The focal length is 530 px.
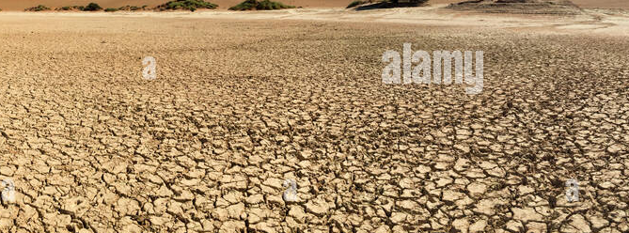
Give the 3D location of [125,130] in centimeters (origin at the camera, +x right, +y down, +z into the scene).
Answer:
(-162, 12, 524)

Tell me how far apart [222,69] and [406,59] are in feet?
10.2

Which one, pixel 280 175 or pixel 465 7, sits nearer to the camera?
pixel 280 175

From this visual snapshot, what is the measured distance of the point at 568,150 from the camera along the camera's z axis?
4.07 metres

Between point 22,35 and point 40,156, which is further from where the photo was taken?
point 22,35

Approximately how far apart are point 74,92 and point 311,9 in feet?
76.8

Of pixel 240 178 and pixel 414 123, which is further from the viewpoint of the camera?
pixel 414 123

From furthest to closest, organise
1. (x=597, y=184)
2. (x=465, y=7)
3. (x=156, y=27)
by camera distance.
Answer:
(x=465, y=7) > (x=156, y=27) > (x=597, y=184)

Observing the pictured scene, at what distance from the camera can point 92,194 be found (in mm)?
3798

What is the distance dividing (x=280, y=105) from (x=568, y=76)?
4.05 m

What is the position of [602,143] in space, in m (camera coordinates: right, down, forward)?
(2.46, 0.23, 4.18)

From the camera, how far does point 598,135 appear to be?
4.37 m

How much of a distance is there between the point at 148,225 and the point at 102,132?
6.98 feet

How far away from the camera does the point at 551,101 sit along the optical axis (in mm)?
5611

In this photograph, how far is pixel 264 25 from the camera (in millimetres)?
17337

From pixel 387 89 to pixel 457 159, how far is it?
2628 millimetres

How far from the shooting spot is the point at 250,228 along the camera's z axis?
3.23m

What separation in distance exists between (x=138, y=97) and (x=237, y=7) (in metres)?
27.8

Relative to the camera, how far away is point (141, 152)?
4.60m

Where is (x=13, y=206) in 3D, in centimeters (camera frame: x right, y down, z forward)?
(-174, 54, 367)

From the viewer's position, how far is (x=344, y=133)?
16.0 ft

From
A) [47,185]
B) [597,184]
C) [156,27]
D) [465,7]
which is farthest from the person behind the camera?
[465,7]

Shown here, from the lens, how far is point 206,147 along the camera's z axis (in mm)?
4671
